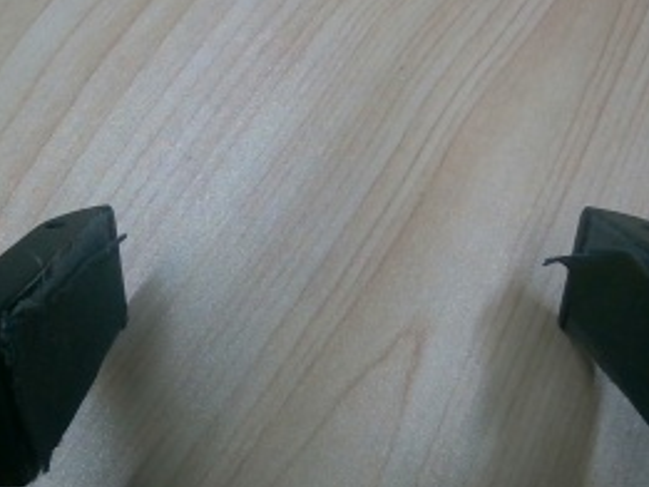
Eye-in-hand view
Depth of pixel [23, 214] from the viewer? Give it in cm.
Pixel [23, 214] sits about 10.8 cm away.
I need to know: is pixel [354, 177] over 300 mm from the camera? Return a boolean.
False
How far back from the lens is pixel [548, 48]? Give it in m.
Its depth is about 0.132 m.
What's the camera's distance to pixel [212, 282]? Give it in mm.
Roughly 104 mm from the viewpoint.
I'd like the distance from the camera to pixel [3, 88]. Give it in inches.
It's about 4.8 in away.
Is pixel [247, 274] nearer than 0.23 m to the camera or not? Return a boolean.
True
